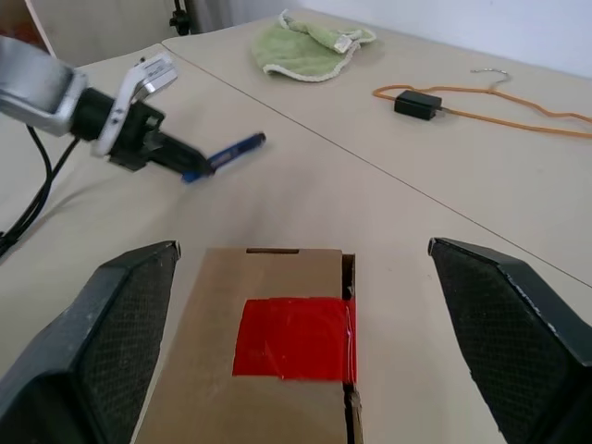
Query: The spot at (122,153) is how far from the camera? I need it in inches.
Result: approx. 12.1 in
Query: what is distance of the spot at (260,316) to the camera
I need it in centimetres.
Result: approx. 19.7 cm
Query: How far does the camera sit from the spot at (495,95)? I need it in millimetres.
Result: approx. 495 mm
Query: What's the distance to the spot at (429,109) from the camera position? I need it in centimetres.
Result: approx. 45.1 cm
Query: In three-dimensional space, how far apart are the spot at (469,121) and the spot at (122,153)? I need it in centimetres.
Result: approx. 39.3 cm
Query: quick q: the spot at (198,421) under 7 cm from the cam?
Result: no
